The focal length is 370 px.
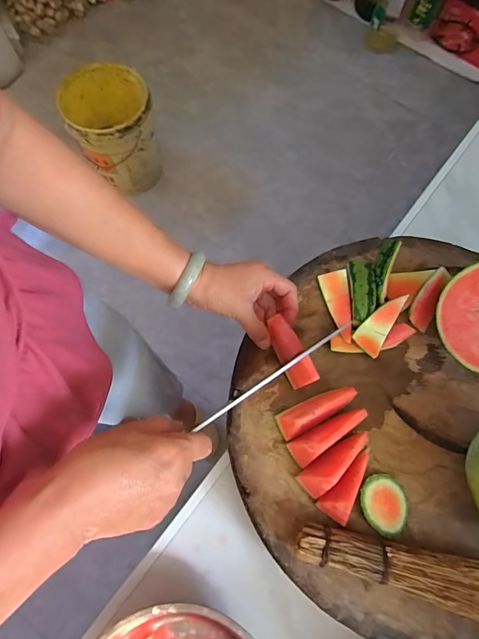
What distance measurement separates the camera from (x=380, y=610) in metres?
0.379

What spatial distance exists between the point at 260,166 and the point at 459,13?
120.3 centimetres

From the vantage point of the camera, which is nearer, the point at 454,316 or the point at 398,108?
the point at 454,316

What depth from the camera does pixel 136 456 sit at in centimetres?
27.5

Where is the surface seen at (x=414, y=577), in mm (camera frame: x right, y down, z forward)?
(171, 251, 360)

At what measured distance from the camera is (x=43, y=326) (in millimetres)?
329

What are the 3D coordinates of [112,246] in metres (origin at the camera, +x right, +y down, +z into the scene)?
(-0.124, -0.071, 0.357)

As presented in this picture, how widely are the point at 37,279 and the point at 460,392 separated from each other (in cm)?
49.3

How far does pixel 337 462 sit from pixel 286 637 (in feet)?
0.797

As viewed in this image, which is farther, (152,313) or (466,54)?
(466,54)

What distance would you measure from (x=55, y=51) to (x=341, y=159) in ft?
4.470

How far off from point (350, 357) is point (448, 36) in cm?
194.9

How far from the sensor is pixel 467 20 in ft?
5.374

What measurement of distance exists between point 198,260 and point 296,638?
0.466 m

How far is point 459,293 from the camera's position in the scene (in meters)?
0.414

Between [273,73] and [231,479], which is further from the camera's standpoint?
[273,73]

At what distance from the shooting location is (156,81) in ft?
5.124

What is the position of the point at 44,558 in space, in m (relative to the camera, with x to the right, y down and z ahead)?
(-0.125, 0.152, 0.239)

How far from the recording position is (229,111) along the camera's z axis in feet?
5.063

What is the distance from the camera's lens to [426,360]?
464 mm

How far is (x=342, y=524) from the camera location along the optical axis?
388mm

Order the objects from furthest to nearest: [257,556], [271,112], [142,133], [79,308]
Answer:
[271,112] > [142,133] > [257,556] > [79,308]

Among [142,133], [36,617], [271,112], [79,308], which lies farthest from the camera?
[271,112]
